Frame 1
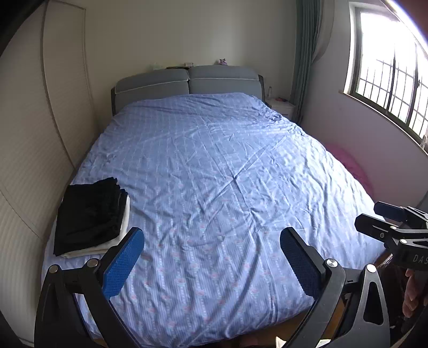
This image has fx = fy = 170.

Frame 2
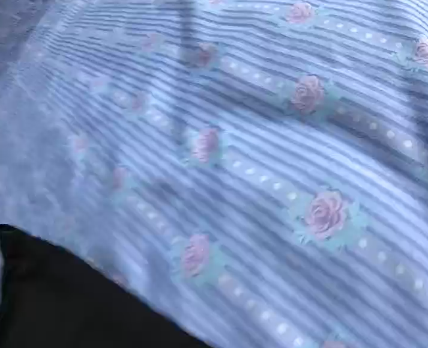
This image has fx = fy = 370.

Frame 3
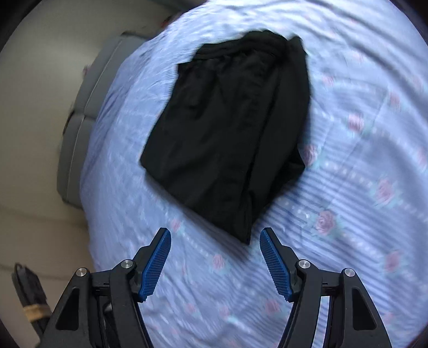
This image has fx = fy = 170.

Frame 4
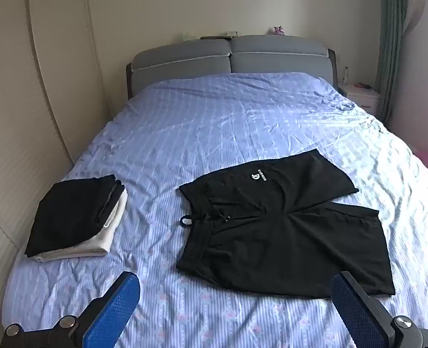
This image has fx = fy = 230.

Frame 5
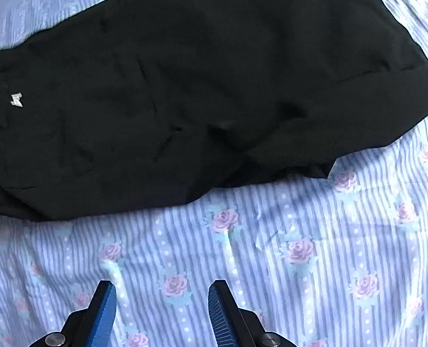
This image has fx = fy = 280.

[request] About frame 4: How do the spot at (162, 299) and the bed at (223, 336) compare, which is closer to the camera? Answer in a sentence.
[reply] The nearer one is the bed at (223, 336).
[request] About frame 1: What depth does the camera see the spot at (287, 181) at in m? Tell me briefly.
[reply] Close to 0.706 meters.
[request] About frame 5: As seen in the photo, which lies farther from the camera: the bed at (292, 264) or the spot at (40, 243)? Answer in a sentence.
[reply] The spot at (40, 243) is further.
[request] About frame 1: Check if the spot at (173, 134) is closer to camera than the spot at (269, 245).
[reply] No
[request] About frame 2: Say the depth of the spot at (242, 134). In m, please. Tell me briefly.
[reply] Roughly 0.200 meters.
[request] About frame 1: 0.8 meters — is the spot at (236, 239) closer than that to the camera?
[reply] Yes
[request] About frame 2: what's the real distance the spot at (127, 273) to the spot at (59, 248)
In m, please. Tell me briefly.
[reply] Approximately 0.080 meters.
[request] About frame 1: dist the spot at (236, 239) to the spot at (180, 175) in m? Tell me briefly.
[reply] Close to 0.370 meters.
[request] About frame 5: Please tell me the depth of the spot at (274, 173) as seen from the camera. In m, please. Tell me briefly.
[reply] Looks like 0.210 meters.
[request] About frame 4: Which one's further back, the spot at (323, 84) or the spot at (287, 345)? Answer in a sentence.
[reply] The spot at (323, 84) is further away.
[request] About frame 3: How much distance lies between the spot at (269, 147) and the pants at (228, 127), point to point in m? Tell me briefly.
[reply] approx 0.064 meters
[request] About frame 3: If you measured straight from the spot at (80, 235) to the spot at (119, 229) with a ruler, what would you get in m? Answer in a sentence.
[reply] It's about 1.784 meters.
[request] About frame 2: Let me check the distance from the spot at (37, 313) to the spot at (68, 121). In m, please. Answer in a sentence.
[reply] I get 0.175 meters.
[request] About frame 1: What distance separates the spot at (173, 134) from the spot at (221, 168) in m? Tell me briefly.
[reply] Estimated: 0.454 meters.
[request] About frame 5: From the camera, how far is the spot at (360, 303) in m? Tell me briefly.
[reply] Close to 0.187 meters.
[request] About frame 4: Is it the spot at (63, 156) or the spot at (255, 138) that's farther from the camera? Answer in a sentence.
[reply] The spot at (63, 156) is further.
